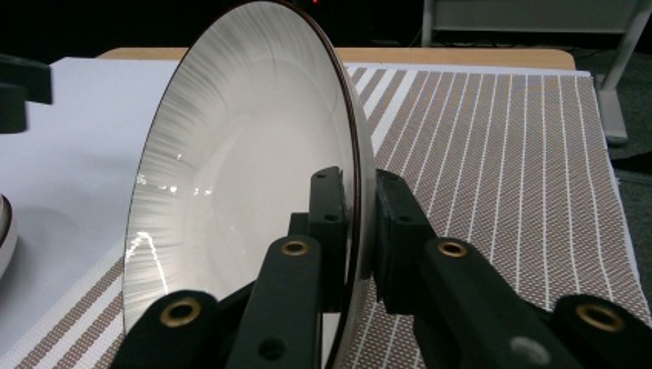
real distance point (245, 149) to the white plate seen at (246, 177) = 0.014 meters
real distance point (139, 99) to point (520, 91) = 0.421 meters
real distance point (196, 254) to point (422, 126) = 0.195 meters
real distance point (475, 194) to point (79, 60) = 0.652 meters
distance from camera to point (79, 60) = 0.556 meters
